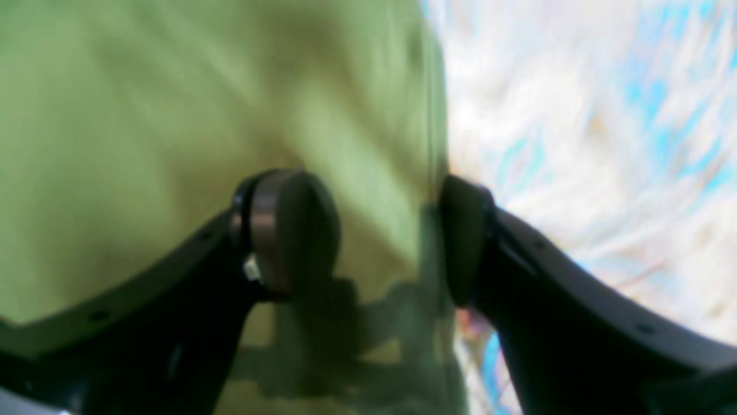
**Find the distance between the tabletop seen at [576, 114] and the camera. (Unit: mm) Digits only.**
125

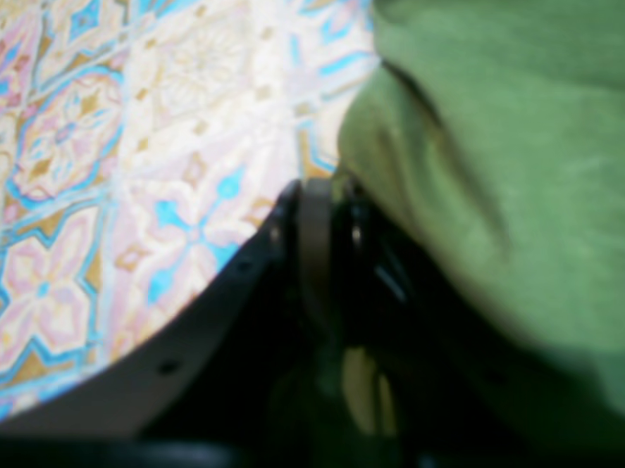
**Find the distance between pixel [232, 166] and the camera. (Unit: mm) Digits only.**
168

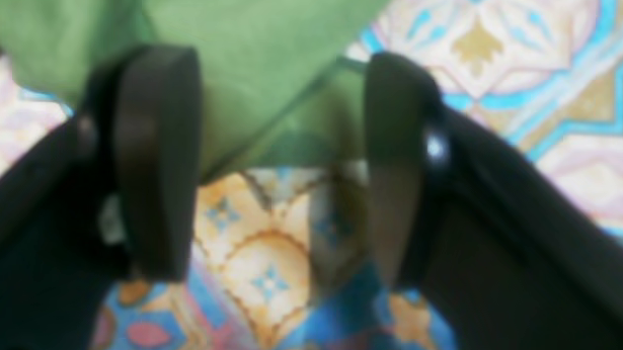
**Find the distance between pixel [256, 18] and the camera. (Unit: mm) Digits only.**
172

